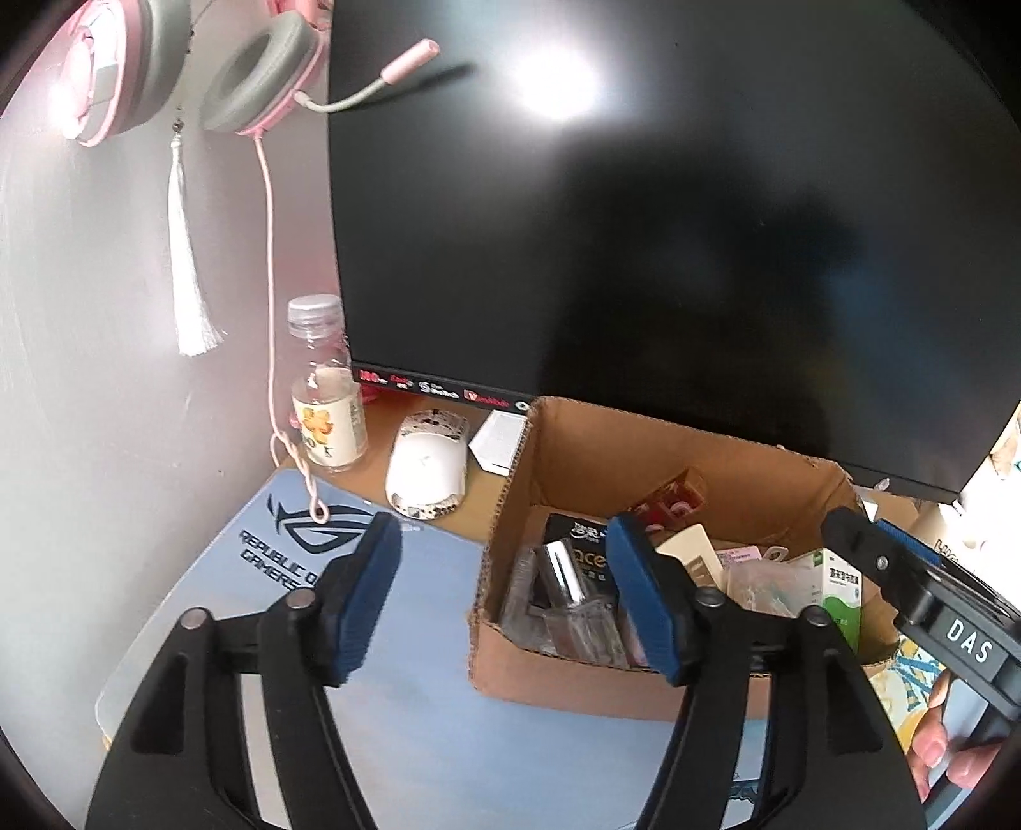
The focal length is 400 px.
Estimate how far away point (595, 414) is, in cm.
23.7
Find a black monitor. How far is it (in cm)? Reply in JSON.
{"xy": [742, 217], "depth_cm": 14.9}
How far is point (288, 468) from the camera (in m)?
0.313
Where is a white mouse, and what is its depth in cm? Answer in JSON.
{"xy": [427, 471], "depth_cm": 29.1}
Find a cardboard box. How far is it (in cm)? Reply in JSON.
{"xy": [582, 459], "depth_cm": 26.0}
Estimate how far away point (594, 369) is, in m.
0.227
